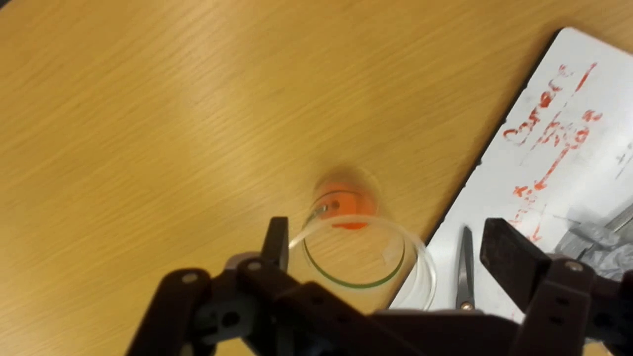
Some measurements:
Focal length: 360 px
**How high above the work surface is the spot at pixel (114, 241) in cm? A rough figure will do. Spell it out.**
zero centimetres

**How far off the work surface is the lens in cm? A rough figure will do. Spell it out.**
twenty-seven centimetres

